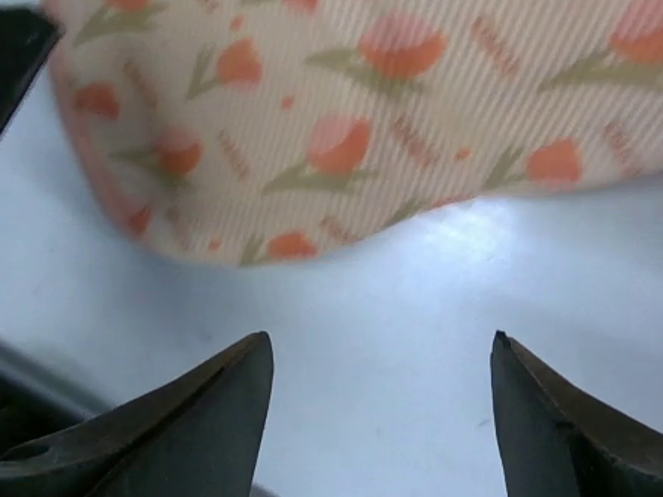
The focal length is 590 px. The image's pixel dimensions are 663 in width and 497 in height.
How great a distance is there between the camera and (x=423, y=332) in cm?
27.6

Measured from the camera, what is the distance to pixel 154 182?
11.71 inches

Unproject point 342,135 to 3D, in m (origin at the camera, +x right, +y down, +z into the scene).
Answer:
(0.005, -0.045, 0.237)

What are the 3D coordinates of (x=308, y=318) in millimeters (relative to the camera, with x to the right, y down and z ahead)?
(-11, 36, 306)

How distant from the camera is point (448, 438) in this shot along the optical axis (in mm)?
284

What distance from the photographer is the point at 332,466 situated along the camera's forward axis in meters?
0.323

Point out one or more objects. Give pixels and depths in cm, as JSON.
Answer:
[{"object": "bag", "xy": [403, 55], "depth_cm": 21.0}]

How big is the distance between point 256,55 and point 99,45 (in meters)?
0.086

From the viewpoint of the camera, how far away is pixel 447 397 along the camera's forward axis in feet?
0.915

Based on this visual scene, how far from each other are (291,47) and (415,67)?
0.174 feet

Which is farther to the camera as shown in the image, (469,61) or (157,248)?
(157,248)

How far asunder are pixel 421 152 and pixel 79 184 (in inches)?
8.80

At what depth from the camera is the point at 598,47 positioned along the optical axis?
0.178 m

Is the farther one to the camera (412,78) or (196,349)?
(196,349)

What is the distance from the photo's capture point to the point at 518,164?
0.203m

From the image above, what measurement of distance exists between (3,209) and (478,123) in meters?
0.321

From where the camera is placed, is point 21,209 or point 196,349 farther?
point 21,209

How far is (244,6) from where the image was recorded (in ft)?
0.784
